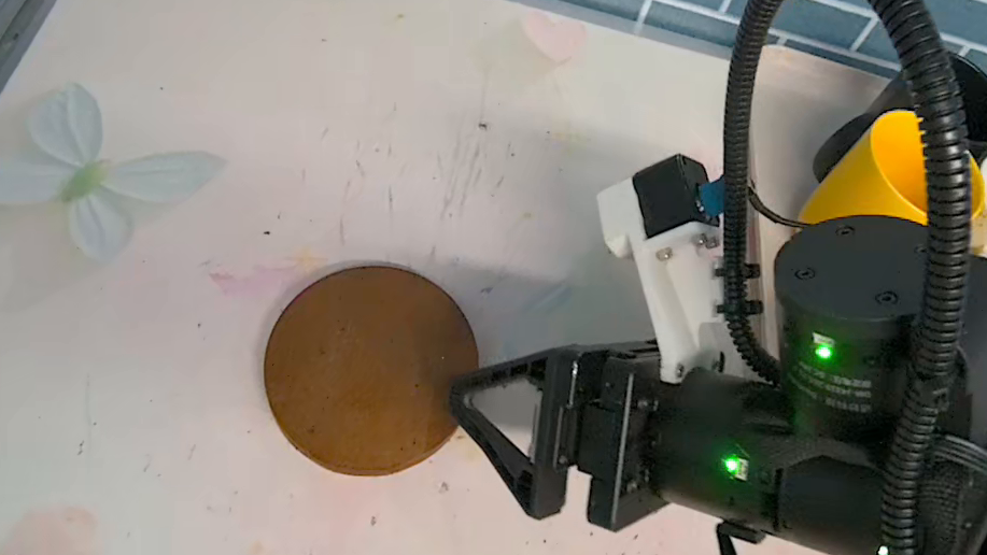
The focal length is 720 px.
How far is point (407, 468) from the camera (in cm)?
37.8
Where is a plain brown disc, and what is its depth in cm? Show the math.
Pixel: (374, 346)
Edges: (333, 469), (401, 268)
Size in the image = sqrt((401 - 333)^2 + (469 - 268)^2) = 212 px
Real size ≈ 11.0 cm
Depth = focal length * real size / size in the image = 720 * 11.0 / 212 = 37.4 cm
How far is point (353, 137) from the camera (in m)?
0.466
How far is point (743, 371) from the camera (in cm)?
28.2
